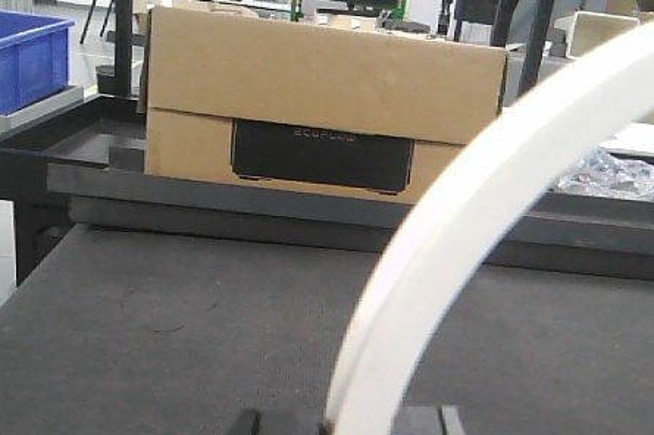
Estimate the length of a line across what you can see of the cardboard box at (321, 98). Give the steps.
Physical size ≈ 20.3 cm
Opposite edges: (310, 189), (330, 30)
Size in the image = sqrt((330 - 310)^2 + (189 - 30)^2) = 160 px
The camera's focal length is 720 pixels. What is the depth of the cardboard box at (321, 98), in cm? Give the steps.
Distance from the camera = focal length * physical size / size in the image = 720 * 20.3 / 160 = 91.3 cm
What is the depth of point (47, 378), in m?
0.626
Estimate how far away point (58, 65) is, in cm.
167.7
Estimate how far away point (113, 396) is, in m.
0.613
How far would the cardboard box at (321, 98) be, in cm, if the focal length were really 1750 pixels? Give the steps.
Distance from the camera = focal length * physical size / size in the image = 1750 * 20.3 / 160 = 222.0 cm
